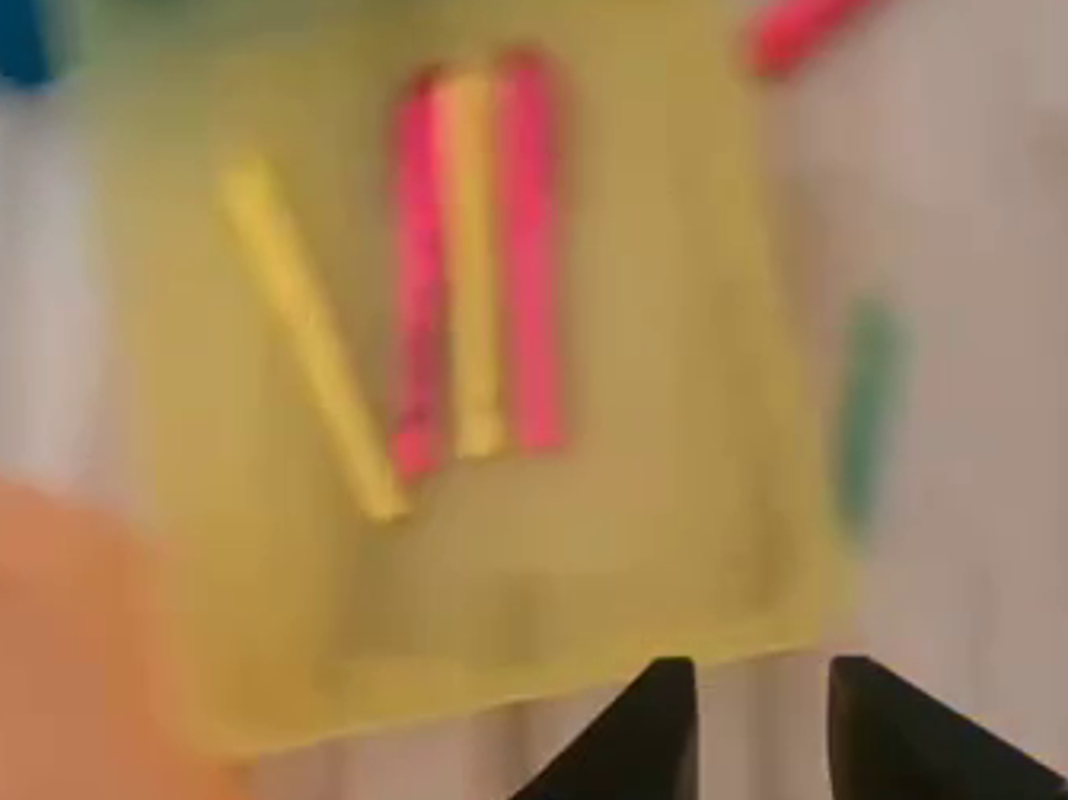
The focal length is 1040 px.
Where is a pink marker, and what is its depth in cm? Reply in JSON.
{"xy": [527, 113], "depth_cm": 34.0}
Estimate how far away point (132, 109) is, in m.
0.358
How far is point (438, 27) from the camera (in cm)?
35.5
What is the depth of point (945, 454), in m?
0.338
